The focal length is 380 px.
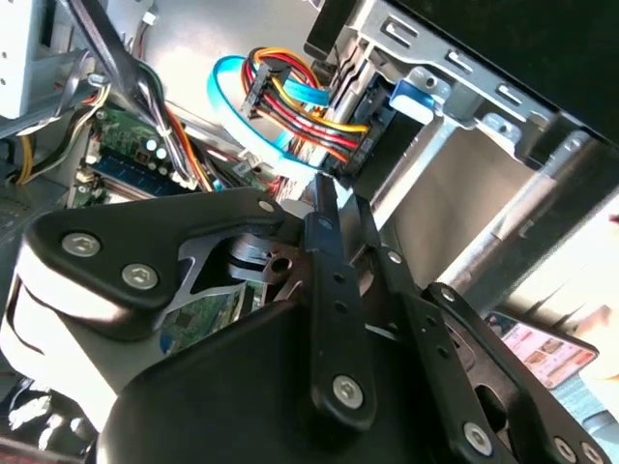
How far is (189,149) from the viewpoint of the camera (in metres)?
0.251

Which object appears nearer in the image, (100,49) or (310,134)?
(310,134)

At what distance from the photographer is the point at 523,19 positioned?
0.381 feet

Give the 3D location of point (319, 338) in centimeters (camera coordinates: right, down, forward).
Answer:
(0.2, 2.0, 7.2)

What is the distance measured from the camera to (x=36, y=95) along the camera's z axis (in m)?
0.210

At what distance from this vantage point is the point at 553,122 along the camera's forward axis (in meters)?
0.137

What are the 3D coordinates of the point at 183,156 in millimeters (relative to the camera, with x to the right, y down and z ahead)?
(-84, -50, 258)

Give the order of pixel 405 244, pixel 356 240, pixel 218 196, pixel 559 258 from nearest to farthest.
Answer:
pixel 218 196 < pixel 356 240 < pixel 405 244 < pixel 559 258

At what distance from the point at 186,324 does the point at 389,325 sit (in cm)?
35.4

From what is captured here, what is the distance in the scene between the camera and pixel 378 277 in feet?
0.377

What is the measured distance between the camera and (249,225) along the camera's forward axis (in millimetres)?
103

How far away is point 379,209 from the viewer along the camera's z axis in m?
0.175

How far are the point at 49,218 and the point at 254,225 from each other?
4.7cm

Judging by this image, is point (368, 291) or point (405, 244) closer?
point (368, 291)

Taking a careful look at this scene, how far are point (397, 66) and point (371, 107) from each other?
1.8 centimetres

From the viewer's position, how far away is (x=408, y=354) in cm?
8.5

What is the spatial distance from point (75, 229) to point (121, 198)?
11.31 inches
